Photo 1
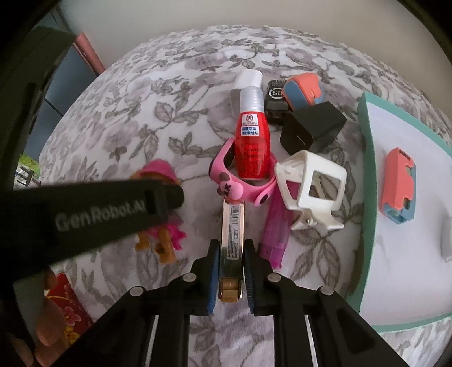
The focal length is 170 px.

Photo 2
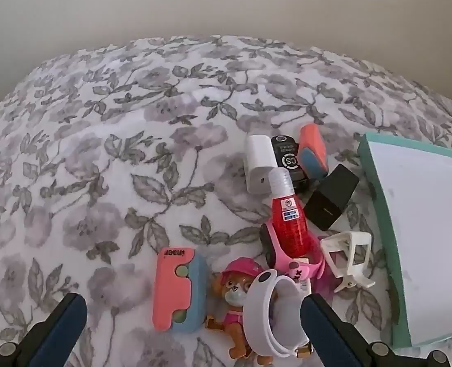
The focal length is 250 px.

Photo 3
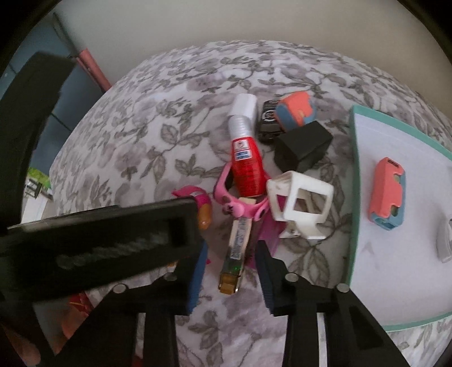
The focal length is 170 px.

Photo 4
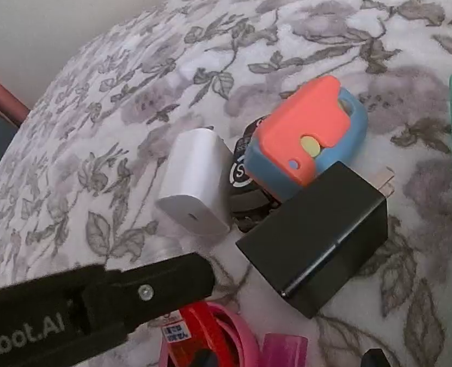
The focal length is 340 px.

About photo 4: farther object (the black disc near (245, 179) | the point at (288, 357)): The black disc near (245, 179)
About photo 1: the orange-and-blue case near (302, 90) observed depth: 0.120 m
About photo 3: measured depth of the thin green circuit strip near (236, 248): 0.130 m
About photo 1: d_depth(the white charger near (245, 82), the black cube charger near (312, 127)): 0.028 m
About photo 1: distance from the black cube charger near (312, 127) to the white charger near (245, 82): 0.077 m
